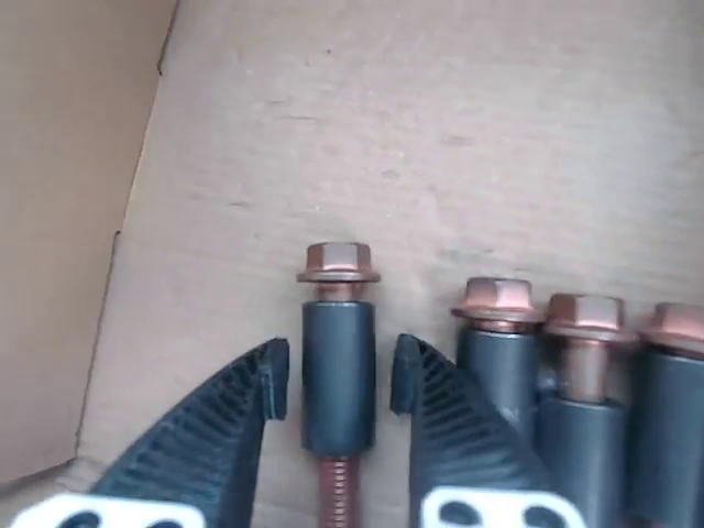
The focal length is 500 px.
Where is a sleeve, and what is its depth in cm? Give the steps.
Pixel: (338, 389)
Endpoints: (338, 303), (338, 455)
Size in pixels = 455 − 303 = 152 px
True size ≈ 3.8 cm
Distance = focal length × true size ÷ size in pixels = 500 × 3.8 ÷ 152 = 12.5 cm
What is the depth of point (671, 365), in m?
0.110
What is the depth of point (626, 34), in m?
0.138
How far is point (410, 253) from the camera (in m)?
0.146
